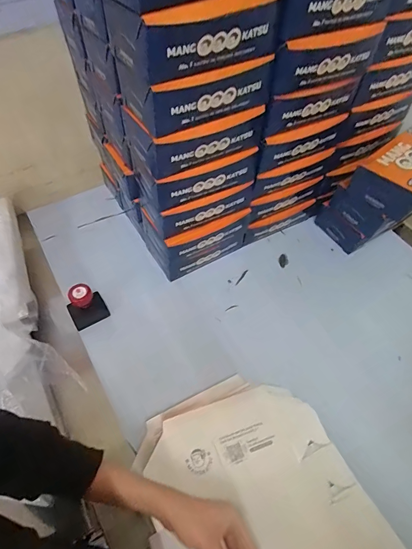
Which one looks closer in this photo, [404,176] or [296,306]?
[404,176]

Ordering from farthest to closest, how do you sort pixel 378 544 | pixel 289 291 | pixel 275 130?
pixel 289 291 > pixel 275 130 > pixel 378 544

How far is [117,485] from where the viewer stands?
1.257 feet

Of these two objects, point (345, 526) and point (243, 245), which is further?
point (243, 245)

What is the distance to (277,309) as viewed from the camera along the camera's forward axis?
71.9 centimetres

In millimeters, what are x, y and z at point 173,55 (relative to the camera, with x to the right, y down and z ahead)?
(-35, -234, 390)

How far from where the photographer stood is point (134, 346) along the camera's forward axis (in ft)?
2.160

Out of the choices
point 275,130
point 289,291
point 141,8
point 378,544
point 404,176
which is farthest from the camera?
point 289,291

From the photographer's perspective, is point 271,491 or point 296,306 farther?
point 296,306

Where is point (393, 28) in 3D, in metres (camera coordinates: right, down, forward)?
(0.265, -0.348, 0.526)

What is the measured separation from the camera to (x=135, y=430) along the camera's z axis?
618 mm

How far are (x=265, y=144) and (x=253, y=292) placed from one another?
0.917 ft

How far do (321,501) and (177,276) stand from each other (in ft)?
1.445

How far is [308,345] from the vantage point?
0.729 m

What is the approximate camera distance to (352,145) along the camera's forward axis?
0.690 m

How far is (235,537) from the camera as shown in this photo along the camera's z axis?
1.223ft

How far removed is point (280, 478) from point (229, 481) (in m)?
0.079

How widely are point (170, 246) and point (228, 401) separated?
0.270 m

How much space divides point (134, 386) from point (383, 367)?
0.483 metres

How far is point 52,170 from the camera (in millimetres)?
795

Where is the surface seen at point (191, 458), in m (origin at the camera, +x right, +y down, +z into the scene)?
(-0.020, 0.262, 0.492)

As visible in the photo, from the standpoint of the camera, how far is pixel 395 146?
658mm

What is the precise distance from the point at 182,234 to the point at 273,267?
0.227m
